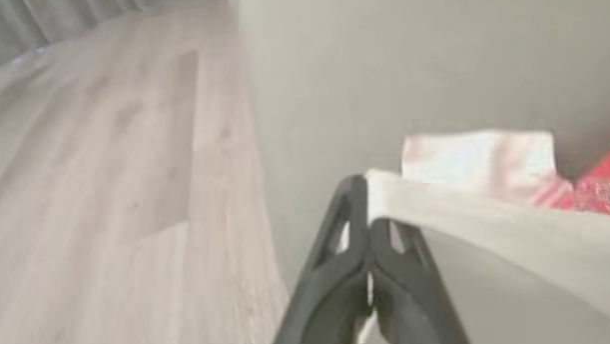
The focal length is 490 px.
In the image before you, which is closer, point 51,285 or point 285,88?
point 285,88

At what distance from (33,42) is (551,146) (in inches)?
147.37

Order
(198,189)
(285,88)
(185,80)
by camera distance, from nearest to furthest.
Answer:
(285,88), (198,189), (185,80)

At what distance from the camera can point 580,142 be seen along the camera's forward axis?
391 millimetres

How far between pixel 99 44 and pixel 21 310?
215.7 centimetres

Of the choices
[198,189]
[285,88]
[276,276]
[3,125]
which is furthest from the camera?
[3,125]

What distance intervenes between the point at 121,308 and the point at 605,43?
933 mm

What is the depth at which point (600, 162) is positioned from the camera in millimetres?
352

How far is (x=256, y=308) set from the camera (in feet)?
2.805

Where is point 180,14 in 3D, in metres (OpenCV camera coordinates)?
(-0.699, -0.893, 2.816)

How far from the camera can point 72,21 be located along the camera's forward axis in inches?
133.35

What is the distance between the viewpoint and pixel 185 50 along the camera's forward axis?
222.1cm

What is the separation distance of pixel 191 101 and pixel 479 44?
132.5cm

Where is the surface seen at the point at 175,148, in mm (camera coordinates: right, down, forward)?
(-371, -70, 1465)

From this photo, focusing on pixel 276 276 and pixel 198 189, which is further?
pixel 198 189

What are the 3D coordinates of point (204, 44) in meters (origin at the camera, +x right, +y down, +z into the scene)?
(-0.441, -0.565, 2.200)

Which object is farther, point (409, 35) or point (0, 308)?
point (0, 308)

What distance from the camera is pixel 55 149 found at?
180.8 cm

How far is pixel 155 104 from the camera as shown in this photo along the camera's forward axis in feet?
5.925

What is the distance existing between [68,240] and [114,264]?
0.232m

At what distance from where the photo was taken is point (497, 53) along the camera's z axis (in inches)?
19.11

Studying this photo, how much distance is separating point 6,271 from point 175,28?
5.527 ft

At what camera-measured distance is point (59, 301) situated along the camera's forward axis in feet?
3.571
